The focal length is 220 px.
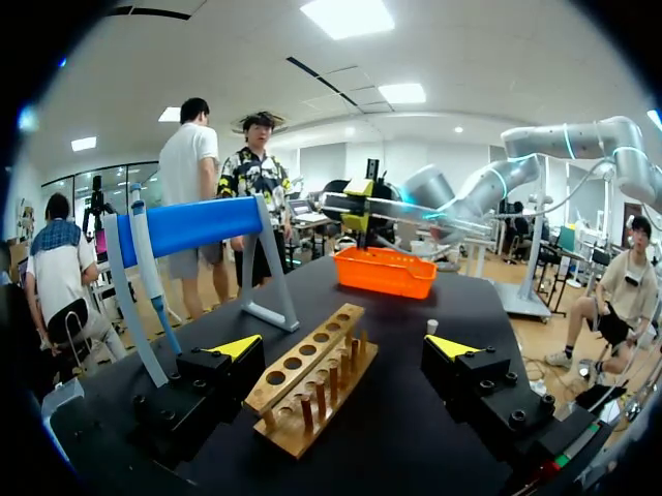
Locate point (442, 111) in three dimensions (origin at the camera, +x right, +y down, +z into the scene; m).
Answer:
(1.731, -2.536, 2.863)

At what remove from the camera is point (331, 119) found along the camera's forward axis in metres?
3.693

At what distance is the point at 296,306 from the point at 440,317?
34.9 cm

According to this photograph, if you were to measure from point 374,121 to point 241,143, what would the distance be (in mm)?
3188

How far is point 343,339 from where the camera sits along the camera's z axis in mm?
383

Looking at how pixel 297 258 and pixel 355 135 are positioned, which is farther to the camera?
pixel 355 135

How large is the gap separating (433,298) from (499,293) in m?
2.066

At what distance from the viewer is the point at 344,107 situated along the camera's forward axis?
10.500 ft

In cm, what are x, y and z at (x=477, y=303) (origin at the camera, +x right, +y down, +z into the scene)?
(38.1, 12.7, 52.5)

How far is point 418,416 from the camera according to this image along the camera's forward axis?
0.737ft

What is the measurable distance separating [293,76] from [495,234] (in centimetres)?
465.3

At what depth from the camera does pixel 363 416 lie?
234 millimetres

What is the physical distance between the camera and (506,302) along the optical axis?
1.778 m

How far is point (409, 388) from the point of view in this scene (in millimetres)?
280

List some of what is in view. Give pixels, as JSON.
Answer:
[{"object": "rack", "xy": [311, 377]}]

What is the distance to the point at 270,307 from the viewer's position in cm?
51.7

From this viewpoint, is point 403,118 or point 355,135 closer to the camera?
point 403,118

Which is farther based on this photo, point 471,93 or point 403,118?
point 403,118
